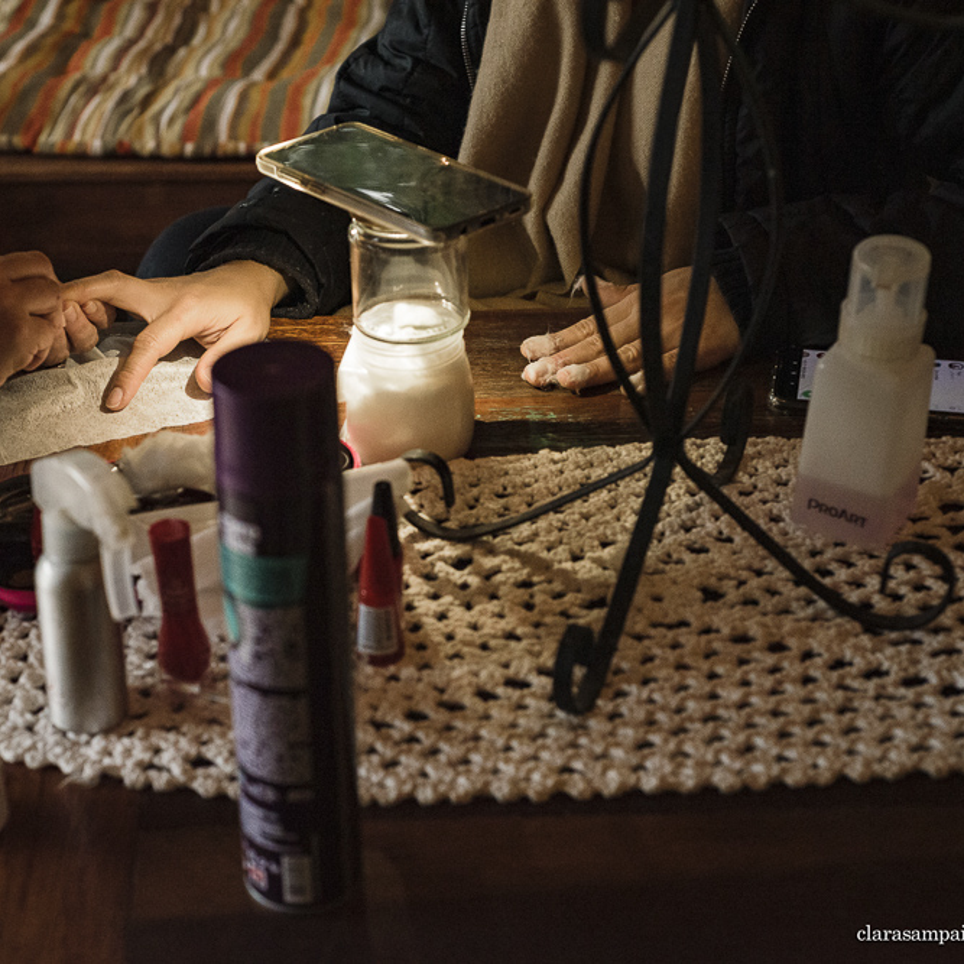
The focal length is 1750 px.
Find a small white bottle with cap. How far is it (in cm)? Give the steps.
Location: (869, 402)
Endpoints: (846, 541), (898, 237)
Apparent size = sqrt((898 - 846)^2 + (541 - 237)^2) = 308 px
Real size: about 15.1 cm
Depth = focal length * real size / apparent size = 1750 * 15.1 / 308 = 85.8 cm
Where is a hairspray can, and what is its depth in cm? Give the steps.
Location: (286, 623)
Endpoints: (269, 341), (304, 905)
Apparent size = sqrt((304 - 269)^2 + (905 - 341)^2) = 565 px
Real size: about 21.5 cm
Depth = focal length * real size / apparent size = 1750 * 21.5 / 565 = 66.6 cm
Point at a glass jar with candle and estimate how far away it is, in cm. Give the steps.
Location: (405, 346)
Endpoints: (405, 236), (408, 450)
Apparent size = sqrt((408 - 405)^2 + (450 - 236)^2) = 214 px
Real size: about 12.1 cm
Depth = focal length * real size / apparent size = 1750 * 12.1 / 214 = 98.9 cm
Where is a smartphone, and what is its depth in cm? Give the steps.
Location: (393, 182)
Endpoints: (260, 151), (523, 211)
Apparent size = sqrt((523 - 260)^2 + (211 - 151)^2) = 270 px
Real size: about 13.9 cm
Depth = focal length * real size / apparent size = 1750 * 13.9 / 270 = 90.1 cm
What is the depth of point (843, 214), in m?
1.16
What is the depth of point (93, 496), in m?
0.72
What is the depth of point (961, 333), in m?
1.09
